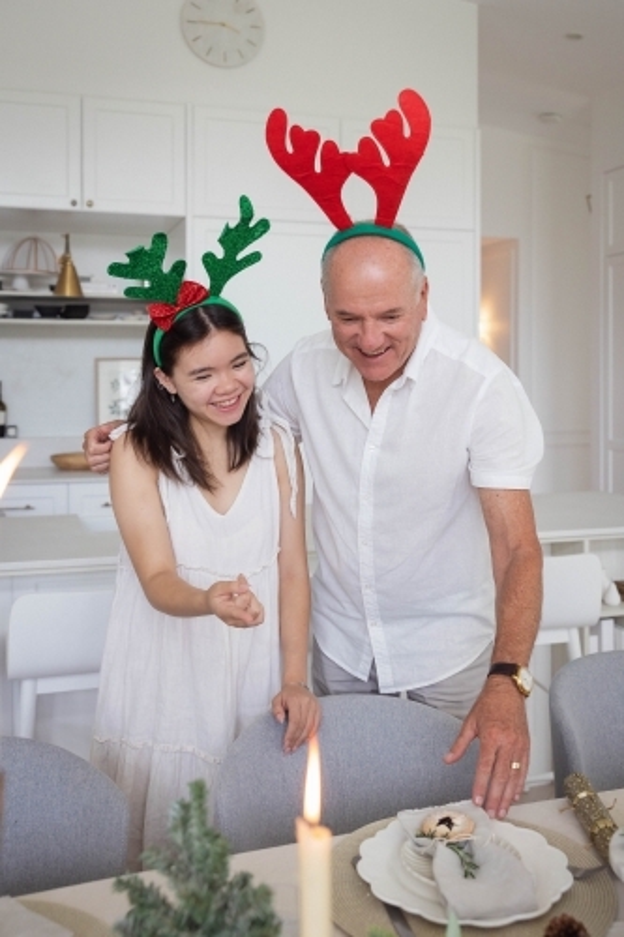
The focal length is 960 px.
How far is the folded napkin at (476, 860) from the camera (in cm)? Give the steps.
Endpoints: (399, 814), (535, 907)
True size ≈ 16.8 cm
Apparent size = √((535 − 399)² + (907 − 814)²) = 165 px
Depth = focal length × true size ÷ apparent size = 960 × 16.8 ÷ 165 = 97.7 cm
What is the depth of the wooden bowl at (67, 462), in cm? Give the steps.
Endpoints: (51, 461), (87, 459)
True size ≈ 16.3 cm
Apparent size = √((87 − 51)² + (461 − 459)²) = 36 px
Depth = focal length × true size ÷ apparent size = 960 × 16.3 ÷ 36 = 434.7 cm
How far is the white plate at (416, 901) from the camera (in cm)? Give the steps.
Endpoints: (354, 867), (573, 878)
True size ≈ 23.3 cm
Apparent size = √((573 − 354)² + (878 − 867)²) = 219 px
Depth = focal length × true size ÷ apparent size = 960 × 23.3 ÷ 219 = 102.1 cm
